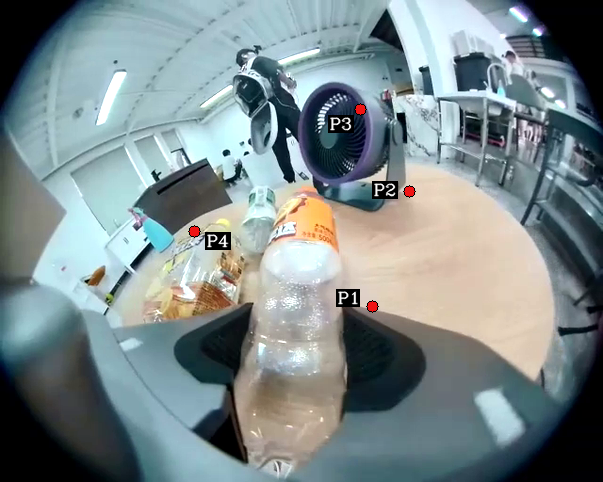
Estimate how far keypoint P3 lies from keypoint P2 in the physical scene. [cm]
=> 15.9 cm
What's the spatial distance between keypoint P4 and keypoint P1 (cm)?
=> 54.0 cm
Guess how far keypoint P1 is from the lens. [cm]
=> 10.9 cm
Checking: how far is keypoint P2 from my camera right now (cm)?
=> 20.8 cm
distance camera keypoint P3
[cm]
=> 13.9 cm
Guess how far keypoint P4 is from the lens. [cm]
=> 43.2 cm
